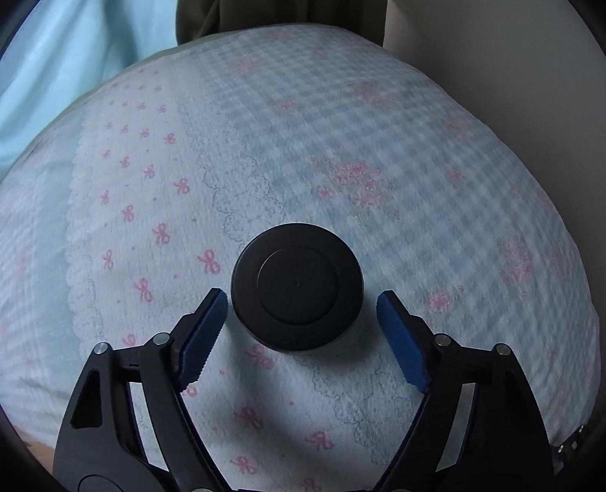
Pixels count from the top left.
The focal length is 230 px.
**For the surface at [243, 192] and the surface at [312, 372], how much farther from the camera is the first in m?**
Around 0.039 m

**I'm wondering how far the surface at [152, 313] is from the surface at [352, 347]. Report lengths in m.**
Around 0.109 m

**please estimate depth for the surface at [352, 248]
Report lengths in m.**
Around 0.127 m

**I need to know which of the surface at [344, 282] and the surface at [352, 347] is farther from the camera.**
The surface at [352, 347]

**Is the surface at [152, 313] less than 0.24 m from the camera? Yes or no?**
Yes

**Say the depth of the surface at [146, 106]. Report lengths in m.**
Around 0.179 m

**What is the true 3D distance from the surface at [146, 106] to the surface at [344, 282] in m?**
Around 0.258 m

